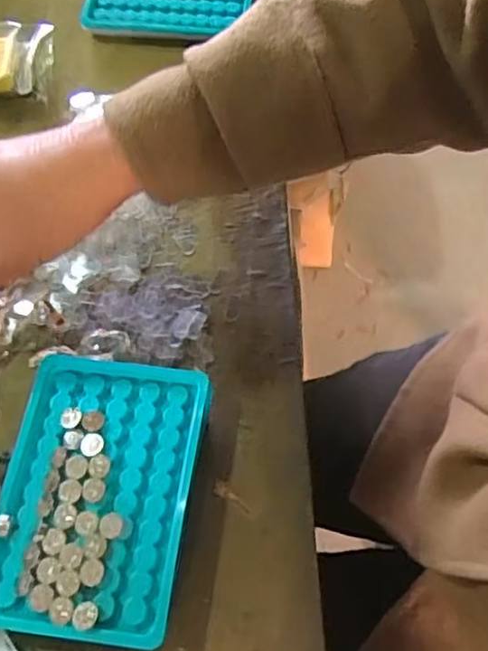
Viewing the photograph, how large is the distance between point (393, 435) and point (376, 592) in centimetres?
15.3

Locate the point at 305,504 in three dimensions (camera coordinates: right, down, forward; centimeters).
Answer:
(3.4, 9.5, 35.1)

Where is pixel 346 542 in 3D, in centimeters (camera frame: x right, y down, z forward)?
(9.4, 19.0, 58.4)

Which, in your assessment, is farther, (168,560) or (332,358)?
(332,358)

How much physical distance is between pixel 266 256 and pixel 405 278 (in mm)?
787

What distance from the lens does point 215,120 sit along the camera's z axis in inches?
10.88

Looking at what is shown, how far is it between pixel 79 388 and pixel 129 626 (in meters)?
0.120

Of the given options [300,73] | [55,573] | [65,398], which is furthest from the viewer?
[65,398]

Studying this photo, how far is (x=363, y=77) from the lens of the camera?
0.924ft

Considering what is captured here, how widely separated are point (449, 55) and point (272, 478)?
23.7 cm

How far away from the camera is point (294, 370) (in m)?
0.375

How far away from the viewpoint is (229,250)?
40.6 cm

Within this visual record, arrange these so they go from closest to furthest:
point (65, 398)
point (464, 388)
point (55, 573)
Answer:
point (55, 573), point (65, 398), point (464, 388)

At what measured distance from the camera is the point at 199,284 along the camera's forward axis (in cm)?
39.8

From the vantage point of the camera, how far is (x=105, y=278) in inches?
15.75

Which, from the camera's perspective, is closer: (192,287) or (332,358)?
(192,287)

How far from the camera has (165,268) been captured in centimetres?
40.3

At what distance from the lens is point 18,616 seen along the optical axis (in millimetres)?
317

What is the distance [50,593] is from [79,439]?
7.0cm

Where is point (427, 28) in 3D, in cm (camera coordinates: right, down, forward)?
(8.6, -13.9, 27.2)

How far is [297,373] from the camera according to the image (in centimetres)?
37.4

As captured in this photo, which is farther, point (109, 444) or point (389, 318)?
point (389, 318)

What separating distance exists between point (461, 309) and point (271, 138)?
91.4 centimetres
